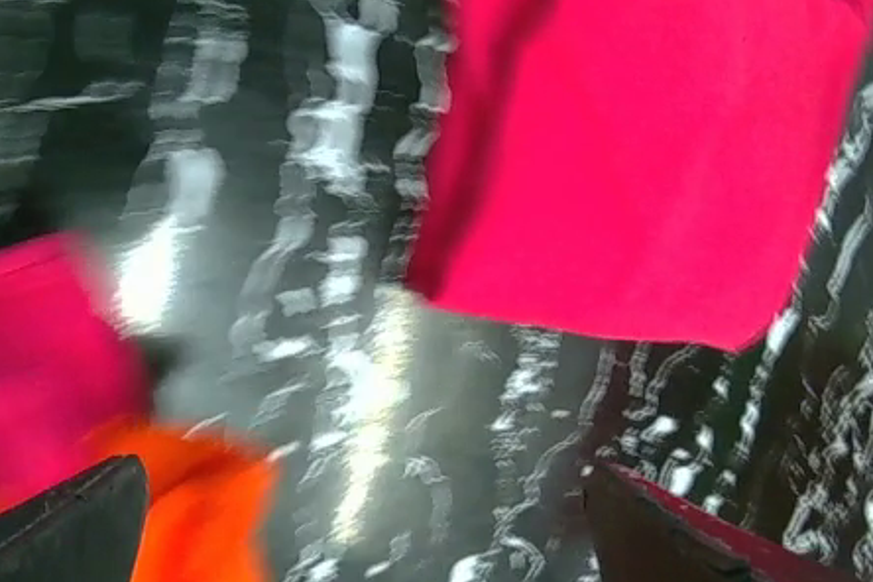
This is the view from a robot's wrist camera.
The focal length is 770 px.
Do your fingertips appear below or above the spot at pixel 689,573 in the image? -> above
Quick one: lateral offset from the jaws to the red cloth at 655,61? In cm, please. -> 11.2 cm to the right
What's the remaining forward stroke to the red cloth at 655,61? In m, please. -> 0.212 m
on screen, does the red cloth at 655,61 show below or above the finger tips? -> above
